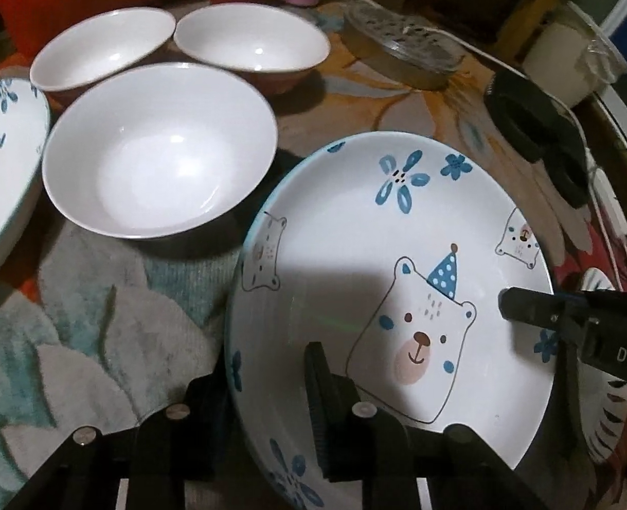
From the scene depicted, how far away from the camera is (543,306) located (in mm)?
134

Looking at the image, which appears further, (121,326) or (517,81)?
(517,81)

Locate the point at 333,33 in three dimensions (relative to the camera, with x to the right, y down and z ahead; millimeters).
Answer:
(30, -252, 298)

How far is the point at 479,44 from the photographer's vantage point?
1.552 feet

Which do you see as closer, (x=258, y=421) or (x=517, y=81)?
(x=258, y=421)

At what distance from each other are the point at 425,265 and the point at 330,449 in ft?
0.377

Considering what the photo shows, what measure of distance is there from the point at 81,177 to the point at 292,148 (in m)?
0.133

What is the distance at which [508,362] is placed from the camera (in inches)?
5.80

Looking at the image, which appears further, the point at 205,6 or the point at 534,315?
the point at 205,6

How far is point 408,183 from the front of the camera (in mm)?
160

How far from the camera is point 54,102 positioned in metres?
0.166

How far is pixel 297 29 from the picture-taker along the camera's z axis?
0.205 meters

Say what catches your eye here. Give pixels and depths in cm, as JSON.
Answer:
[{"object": "bear-print plate", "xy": [380, 237], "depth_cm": 15.4}, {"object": "large white bowl", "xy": [159, 149], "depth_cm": 15.2}]

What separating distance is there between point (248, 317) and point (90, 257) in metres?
0.103

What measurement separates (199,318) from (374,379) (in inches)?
3.50

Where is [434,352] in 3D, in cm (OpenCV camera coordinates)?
(6.3, 4.8, 14.9)

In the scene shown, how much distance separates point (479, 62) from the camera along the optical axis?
0.418 meters

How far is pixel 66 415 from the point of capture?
0.342 ft
